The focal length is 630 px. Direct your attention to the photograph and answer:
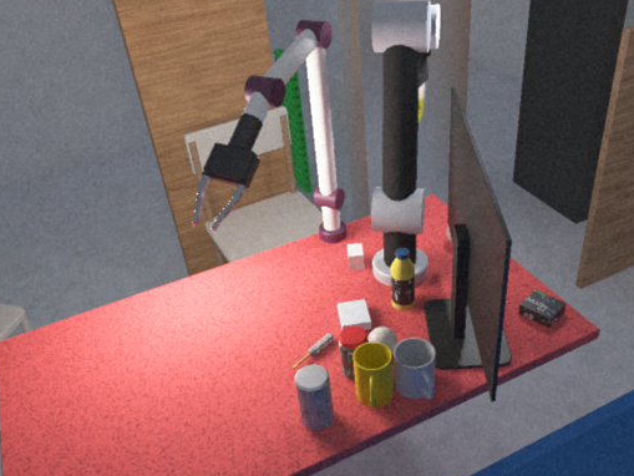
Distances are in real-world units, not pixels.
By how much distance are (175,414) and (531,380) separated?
1538 mm

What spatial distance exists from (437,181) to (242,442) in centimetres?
178.9

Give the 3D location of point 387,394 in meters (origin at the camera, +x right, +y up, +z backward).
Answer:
(0.143, -0.313, -1.260)

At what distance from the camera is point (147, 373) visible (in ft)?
4.633

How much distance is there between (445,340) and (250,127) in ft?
2.027

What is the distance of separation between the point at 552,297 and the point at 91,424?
3.401ft

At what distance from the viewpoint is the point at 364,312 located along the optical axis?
57.66 inches

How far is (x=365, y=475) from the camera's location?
2.115 metres

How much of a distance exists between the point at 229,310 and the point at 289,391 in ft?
1.022

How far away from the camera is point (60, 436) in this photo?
129.4cm

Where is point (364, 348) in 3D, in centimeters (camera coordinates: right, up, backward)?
(9.6, -22.2, -126.7)

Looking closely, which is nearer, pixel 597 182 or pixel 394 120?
pixel 394 120

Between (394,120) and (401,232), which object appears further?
(401,232)

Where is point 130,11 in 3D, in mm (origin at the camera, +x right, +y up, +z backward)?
(-659, 800, -2297)

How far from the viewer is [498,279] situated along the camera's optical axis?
98.2cm

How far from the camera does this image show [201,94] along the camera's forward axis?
255.3 centimetres

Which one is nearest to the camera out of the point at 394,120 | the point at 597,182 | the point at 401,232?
the point at 394,120

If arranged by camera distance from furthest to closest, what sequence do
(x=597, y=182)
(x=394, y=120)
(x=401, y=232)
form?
(x=597, y=182)
(x=401, y=232)
(x=394, y=120)

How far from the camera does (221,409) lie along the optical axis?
130.7 centimetres

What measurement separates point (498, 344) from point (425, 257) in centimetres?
57.5

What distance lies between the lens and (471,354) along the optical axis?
1.342m

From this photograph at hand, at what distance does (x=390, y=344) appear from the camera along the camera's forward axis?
4.381ft
